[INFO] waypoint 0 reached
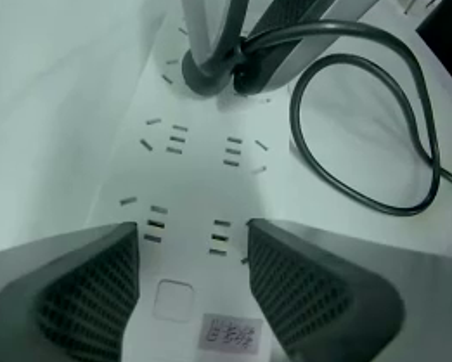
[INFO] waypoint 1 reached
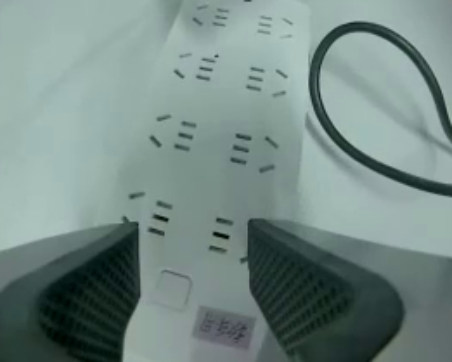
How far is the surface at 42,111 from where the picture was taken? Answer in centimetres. approximately 15.6 cm
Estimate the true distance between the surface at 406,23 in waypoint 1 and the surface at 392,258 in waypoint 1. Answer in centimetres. approximately 23.3 cm
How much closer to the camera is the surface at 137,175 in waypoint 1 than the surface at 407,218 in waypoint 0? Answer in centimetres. 5.4 cm
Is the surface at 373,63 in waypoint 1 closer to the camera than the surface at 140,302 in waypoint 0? no
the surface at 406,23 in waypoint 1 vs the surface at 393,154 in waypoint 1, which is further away the surface at 406,23 in waypoint 1
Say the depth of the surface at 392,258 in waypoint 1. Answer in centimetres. approximately 8.1 cm
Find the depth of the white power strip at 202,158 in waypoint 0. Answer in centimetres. approximately 13.4 cm
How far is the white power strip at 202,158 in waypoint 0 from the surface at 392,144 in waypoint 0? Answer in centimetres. approximately 16.2 cm
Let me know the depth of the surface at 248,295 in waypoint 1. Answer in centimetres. approximately 13.1 cm
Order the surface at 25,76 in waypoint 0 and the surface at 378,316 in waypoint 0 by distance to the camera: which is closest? the surface at 378,316 in waypoint 0
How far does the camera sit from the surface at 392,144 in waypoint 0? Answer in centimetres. approximately 19.9 cm
